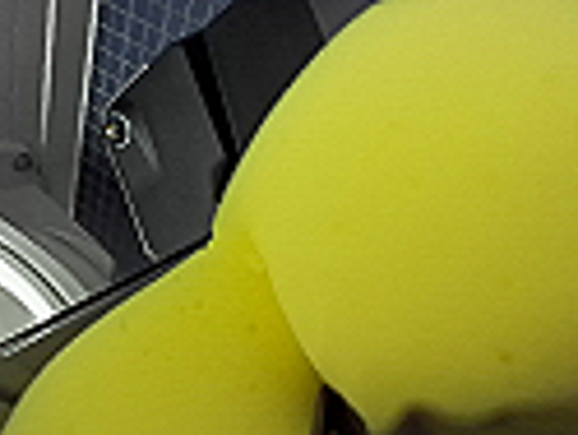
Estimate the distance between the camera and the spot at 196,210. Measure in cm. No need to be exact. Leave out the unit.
61
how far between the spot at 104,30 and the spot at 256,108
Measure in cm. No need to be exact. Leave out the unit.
63
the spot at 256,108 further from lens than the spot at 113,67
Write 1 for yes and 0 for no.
0
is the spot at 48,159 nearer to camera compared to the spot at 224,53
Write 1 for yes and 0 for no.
0
